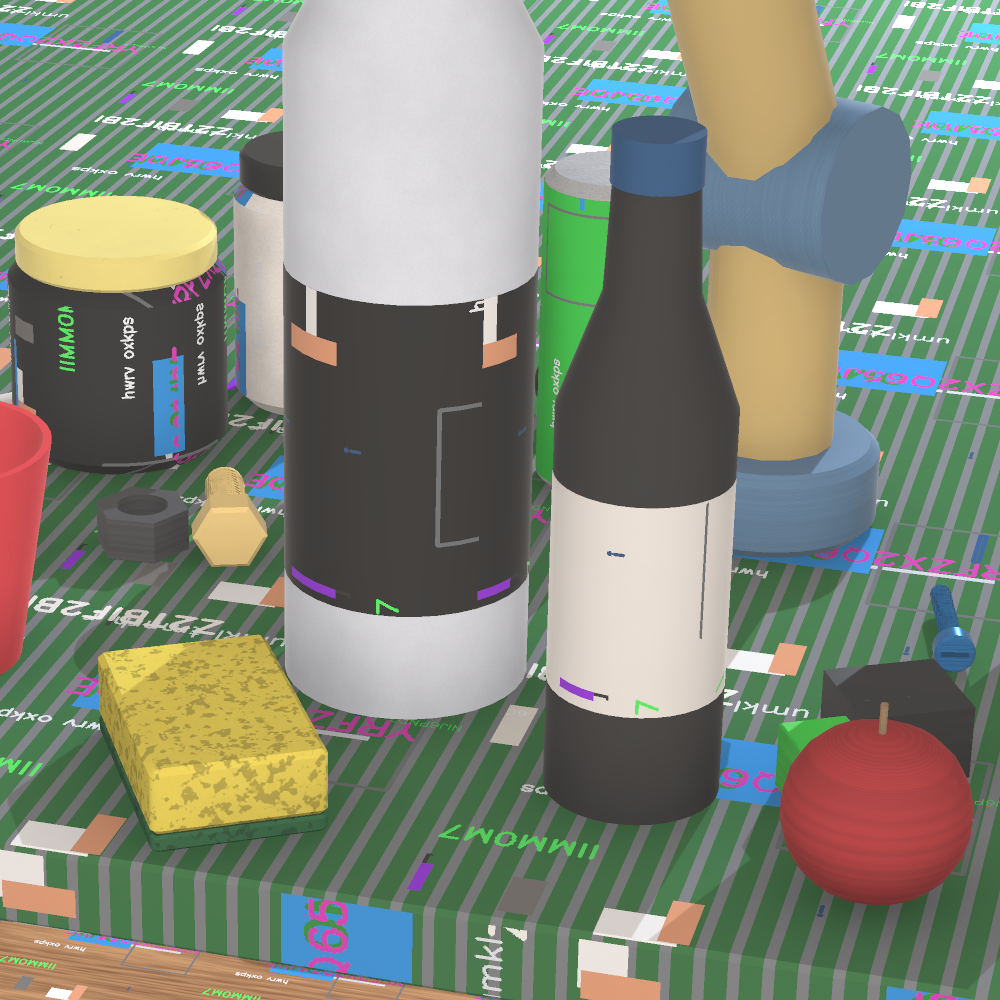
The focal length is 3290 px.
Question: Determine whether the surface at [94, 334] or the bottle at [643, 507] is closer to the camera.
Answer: The bottle at [643, 507]

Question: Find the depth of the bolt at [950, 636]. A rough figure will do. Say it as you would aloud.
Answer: Forty-seven inches

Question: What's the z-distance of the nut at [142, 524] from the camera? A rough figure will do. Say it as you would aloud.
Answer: Fifty inches

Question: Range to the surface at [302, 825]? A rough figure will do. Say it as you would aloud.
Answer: Forty-two inches

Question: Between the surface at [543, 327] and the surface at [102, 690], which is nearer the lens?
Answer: The surface at [102, 690]

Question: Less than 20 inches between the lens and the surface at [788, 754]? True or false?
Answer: False

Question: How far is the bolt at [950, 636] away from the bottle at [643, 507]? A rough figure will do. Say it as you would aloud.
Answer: Eight inches

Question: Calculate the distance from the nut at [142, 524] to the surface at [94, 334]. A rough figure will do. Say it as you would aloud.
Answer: Four inches

